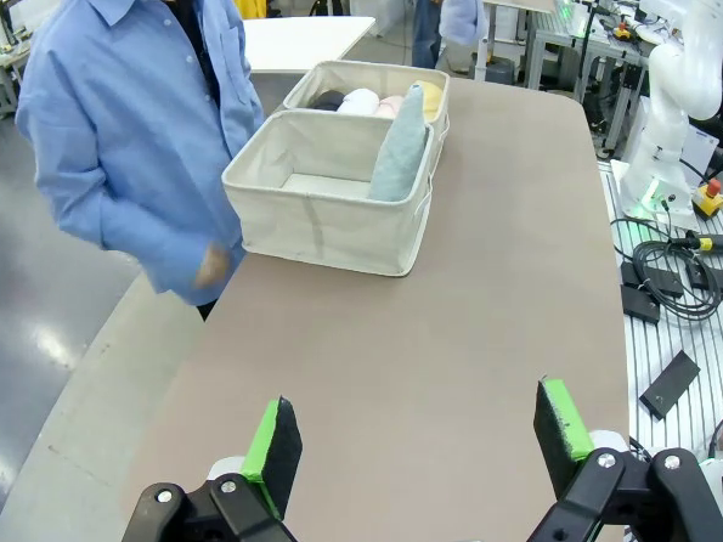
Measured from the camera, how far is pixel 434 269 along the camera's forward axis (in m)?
0.657

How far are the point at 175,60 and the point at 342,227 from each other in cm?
40.2

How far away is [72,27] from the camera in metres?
0.487

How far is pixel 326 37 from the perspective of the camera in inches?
55.93

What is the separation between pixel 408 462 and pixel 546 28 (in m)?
2.231

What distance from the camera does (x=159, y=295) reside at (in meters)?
1.785

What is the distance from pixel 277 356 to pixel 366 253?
0.625 ft

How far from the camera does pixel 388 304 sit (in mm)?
618

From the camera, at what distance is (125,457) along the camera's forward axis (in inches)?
51.00

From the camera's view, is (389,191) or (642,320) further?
(642,320)

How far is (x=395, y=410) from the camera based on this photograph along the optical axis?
513mm

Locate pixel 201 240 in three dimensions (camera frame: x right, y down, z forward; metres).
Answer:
(-0.287, -0.056, 0.753)

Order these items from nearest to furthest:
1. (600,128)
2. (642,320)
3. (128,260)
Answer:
1. (642,320)
2. (128,260)
3. (600,128)

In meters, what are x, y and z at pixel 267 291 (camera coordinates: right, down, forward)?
(-0.139, 0.030, 0.642)

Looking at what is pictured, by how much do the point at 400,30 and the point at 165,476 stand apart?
3.988 m

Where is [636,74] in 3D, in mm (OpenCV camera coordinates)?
(1604, -1157, 2048)

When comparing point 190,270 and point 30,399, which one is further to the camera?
point 30,399

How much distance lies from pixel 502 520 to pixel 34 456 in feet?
5.682

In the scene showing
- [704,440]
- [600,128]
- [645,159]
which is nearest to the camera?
[704,440]

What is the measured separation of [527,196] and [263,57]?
1.004 m

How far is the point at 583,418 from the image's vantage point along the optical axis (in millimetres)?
485

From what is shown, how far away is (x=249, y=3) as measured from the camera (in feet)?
8.509

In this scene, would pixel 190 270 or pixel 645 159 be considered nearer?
pixel 190 270
